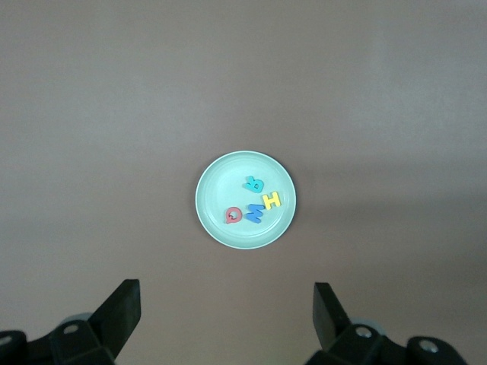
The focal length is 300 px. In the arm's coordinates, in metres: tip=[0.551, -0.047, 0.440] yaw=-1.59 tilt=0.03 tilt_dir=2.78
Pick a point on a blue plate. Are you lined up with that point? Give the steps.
Blue plate: at (236, 185)
Spot straight below the gripper: (243, 190)
Offset right in the picture ≈ -0.014 m
Offset up in the picture ≈ 0.011 m
Picture right, in the arm's axes = (cos(yaw), sin(yaw)) = (cos(-1.59), sin(-1.59)) = (-0.019, -1.000)
Picture up, in the arm's axes = (-sin(yaw), cos(yaw)) = (1.000, -0.019)
Move = offset right × picture right + offset up × picture up = -0.014 × (-0.019, -1.000) + 0.011 × (1.000, -0.019) = (0.011, 0.014) m
New position = tip + move = (0.551, -0.047) + (0.011, 0.014) = (0.562, -0.033) m
Distance to move = √(0.011² + 0.014²) = 0.018 m
Lined up (within 0.02 m)? 0.018 < 0.02, so yes
